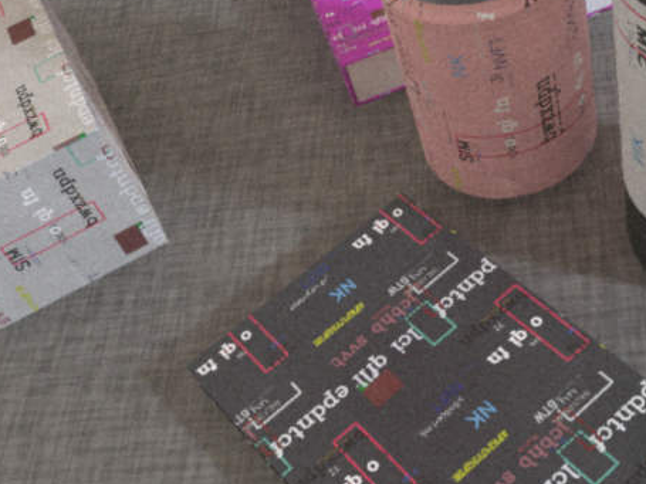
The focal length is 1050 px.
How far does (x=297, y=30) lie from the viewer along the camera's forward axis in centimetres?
62.6

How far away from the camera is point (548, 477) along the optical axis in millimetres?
395

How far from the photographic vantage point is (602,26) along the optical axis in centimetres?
56.1

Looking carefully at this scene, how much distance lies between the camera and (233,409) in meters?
0.45

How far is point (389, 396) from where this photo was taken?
1.428ft

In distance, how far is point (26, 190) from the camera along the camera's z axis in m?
0.49

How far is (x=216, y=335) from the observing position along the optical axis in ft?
1.65

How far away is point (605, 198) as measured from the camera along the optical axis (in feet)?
1.61

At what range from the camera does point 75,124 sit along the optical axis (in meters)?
0.49
